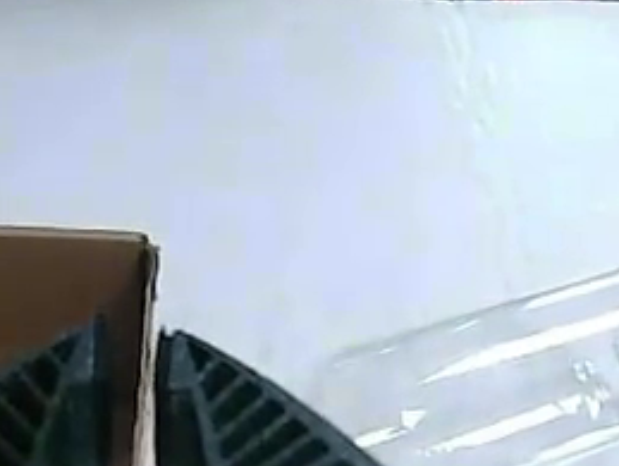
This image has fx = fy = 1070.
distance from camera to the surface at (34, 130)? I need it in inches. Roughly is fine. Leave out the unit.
14
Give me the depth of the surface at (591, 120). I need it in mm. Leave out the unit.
391
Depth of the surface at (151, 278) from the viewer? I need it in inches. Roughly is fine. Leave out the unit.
9
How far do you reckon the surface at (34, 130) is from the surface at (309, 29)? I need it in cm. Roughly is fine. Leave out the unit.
12
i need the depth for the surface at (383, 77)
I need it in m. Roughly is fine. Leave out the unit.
0.41
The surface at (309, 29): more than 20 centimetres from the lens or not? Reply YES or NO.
YES.
